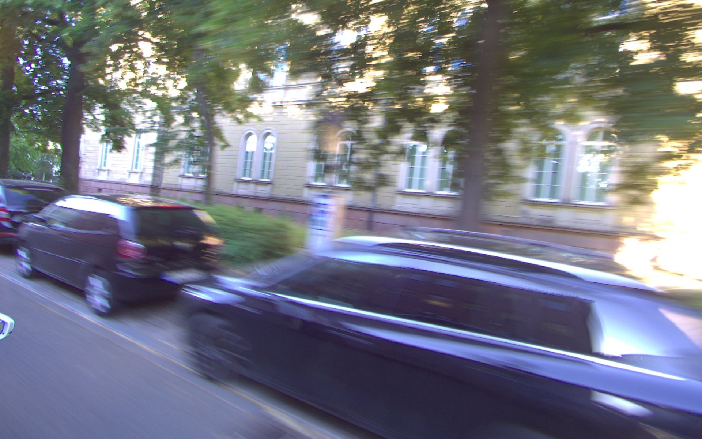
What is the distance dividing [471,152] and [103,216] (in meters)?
5.60

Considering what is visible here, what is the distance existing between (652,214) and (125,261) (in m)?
17.9

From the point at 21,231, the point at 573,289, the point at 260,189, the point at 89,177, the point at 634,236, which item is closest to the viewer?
the point at 573,289

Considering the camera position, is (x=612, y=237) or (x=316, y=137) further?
(x=612, y=237)

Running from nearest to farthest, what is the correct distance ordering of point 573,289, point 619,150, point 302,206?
point 573,289
point 619,150
point 302,206

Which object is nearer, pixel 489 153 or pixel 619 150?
pixel 619 150

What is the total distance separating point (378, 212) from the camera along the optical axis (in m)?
20.1

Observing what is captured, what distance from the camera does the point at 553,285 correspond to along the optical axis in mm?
2065

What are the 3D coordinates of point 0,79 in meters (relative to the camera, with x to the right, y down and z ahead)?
(-18.51, -7.58, 18.96)

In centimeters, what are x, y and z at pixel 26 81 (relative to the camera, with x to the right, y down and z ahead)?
(-1687, -735, 1866)

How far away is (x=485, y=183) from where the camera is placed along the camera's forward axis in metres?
6.13

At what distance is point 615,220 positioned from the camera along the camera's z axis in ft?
49.3

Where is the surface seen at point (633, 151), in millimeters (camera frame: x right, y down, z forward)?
(3191, -852, 4100)

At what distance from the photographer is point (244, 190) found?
2542cm

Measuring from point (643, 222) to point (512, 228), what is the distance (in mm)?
4834

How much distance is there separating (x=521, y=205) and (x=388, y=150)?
959 centimetres

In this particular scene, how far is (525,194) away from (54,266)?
1695 centimetres

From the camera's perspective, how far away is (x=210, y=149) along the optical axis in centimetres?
972

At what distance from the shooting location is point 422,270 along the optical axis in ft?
8.11

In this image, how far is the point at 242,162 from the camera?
1016 inches

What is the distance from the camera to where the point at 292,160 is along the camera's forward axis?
23413mm

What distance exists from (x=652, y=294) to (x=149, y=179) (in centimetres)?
3374

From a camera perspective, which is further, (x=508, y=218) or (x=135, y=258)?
(x=508, y=218)
